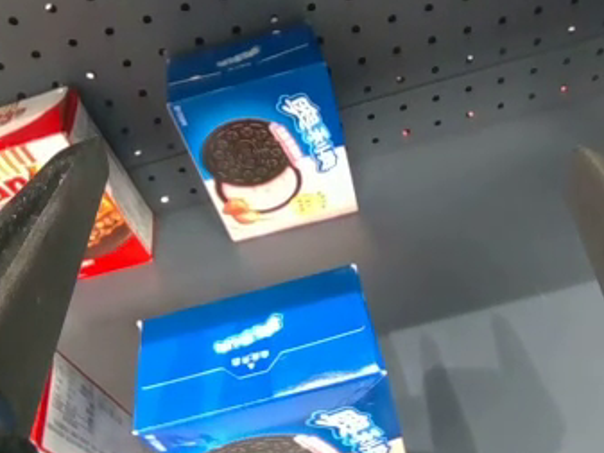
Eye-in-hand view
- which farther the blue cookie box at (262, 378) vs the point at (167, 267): the point at (167, 267)
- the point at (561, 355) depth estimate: 34.4 cm
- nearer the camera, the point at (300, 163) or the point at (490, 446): the point at (490, 446)
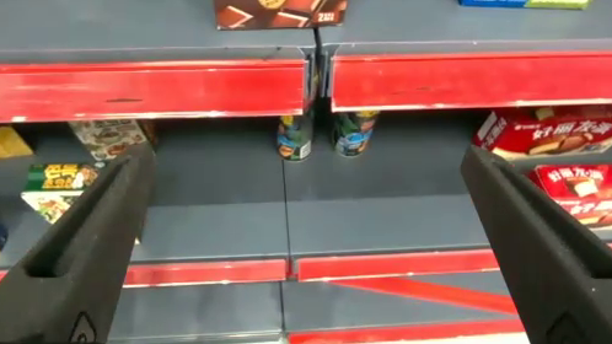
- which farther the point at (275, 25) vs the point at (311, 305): the point at (311, 305)
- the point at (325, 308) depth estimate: 90.4 cm
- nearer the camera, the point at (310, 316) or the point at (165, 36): the point at (165, 36)
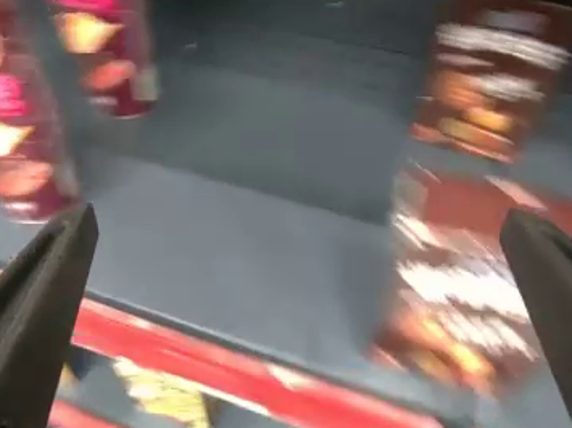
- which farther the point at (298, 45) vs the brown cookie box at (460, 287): the point at (298, 45)
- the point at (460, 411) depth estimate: 35.4 cm
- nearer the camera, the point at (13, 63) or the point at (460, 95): the point at (13, 63)
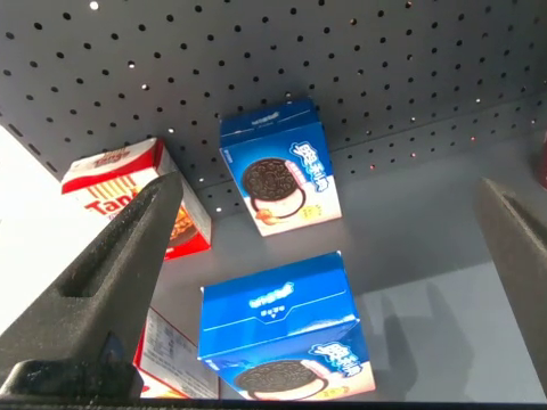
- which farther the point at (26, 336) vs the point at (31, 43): the point at (31, 43)
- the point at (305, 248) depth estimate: 42.4 cm
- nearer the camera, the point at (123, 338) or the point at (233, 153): the point at (123, 338)
